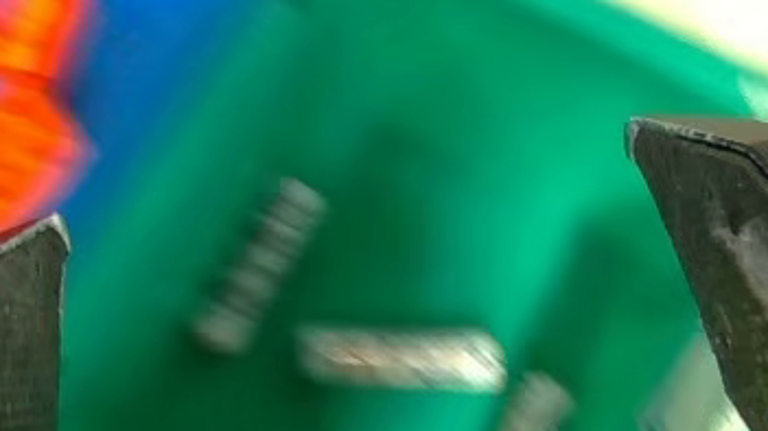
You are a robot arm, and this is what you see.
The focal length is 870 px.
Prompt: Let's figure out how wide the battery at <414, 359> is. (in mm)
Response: 14 millimeters.

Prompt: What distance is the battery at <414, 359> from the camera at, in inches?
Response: 8.0 inches.

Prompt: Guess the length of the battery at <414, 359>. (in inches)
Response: 1.9 inches.

